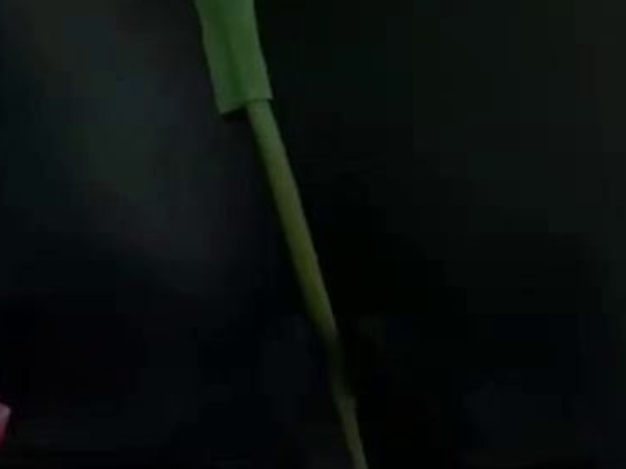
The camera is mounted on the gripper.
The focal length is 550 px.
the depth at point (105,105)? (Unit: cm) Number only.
9.3
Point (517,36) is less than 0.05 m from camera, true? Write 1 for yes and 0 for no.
0
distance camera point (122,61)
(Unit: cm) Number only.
9.3
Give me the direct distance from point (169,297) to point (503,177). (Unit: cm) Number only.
6.2
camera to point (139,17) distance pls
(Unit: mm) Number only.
93
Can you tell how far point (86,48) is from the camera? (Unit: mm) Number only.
93
